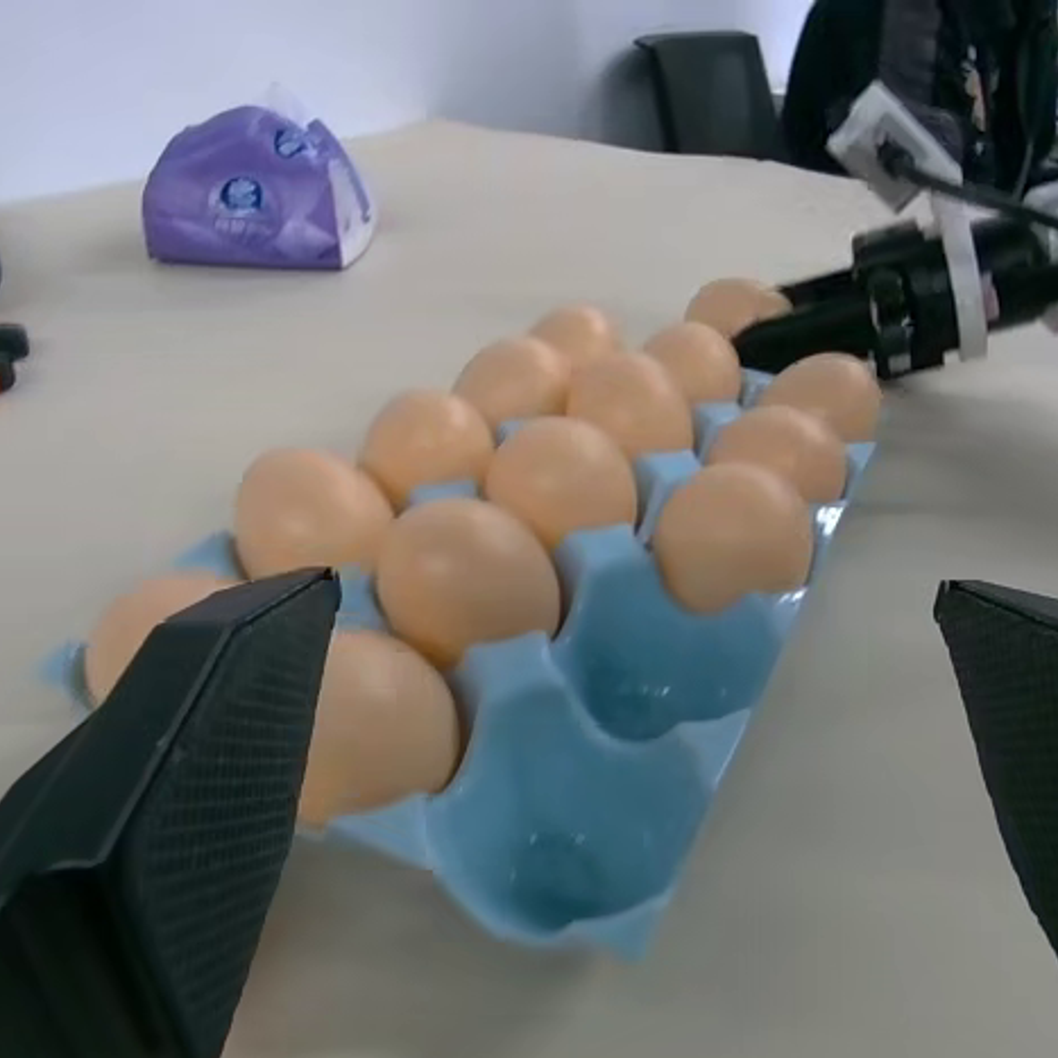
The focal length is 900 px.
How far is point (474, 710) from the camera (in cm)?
18.5
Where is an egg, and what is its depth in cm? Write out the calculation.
Location: (737, 531)
Opposite edges: (656, 556), (808, 511)
Size in pixels = √((808 - 656)² + (556 - 511)²) = 159 px
Physical size ≈ 4.1 cm
Distance = focal length × physical size / size in pixels = 900 × 4.1 / 159 = 23.2 cm
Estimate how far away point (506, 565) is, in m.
0.203
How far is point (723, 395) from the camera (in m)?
0.311
